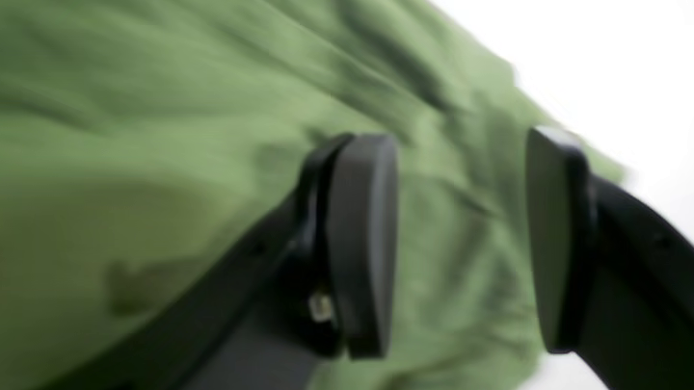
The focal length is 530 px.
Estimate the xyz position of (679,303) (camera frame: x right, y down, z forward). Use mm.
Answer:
(41, 14, 59)

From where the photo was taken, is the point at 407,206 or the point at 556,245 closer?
the point at 556,245

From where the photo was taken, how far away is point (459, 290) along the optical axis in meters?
0.22

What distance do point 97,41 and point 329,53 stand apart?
72mm

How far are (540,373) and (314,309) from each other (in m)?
0.18

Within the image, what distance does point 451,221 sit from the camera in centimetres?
21.4

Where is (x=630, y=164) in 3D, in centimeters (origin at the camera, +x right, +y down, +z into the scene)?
(13.4, -1.5, 23.0)

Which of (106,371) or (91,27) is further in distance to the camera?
(91,27)

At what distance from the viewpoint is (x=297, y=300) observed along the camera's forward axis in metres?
0.09

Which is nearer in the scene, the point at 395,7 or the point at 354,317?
the point at 354,317

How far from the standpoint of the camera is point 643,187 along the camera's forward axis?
0.23 metres

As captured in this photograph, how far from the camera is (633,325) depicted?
0.231 ft

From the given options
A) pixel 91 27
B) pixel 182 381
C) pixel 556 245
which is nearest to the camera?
pixel 182 381

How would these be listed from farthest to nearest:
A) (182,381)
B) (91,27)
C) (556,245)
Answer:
(91,27), (556,245), (182,381)

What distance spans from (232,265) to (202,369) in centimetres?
2.2

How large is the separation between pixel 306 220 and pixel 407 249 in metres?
0.13

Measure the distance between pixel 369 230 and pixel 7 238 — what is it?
0.461 feet

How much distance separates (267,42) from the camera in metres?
0.19

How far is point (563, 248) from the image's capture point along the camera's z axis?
8.6 cm

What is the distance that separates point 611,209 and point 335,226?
45 mm

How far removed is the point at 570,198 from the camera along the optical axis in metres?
0.08

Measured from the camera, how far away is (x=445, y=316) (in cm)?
21.8

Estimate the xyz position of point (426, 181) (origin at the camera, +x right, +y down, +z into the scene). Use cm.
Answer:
(3.3, -0.5, 21.1)
